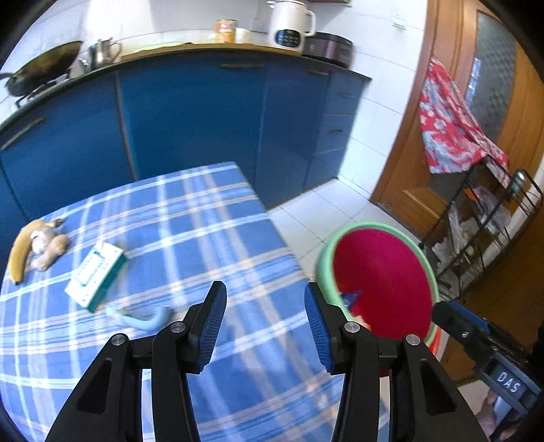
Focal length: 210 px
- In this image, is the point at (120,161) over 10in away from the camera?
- Yes
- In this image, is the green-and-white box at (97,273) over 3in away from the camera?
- Yes
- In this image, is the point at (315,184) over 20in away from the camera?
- Yes
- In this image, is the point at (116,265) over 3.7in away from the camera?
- Yes
